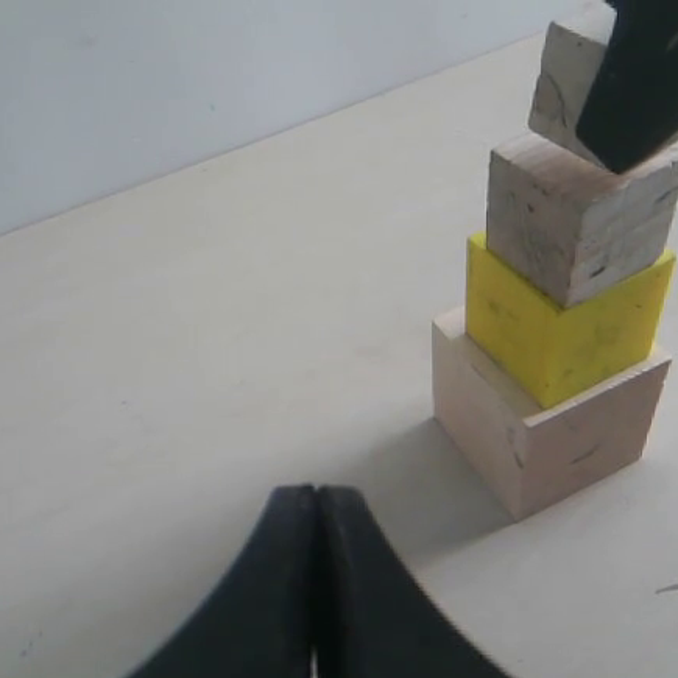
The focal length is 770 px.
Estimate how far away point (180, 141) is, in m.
0.64
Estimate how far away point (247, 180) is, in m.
0.63
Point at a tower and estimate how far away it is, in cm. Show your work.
Pixel: (552, 312)
Opposite edges: (475, 235), (666, 294)
Size in pixels = √((666 − 475)² + (294 − 235)²) = 200 px
True size ≈ 8.2 cm
Depth = focal length × true size ÷ size in pixels = 770 × 8.2 ÷ 200 = 31.6 cm
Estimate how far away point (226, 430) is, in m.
0.45
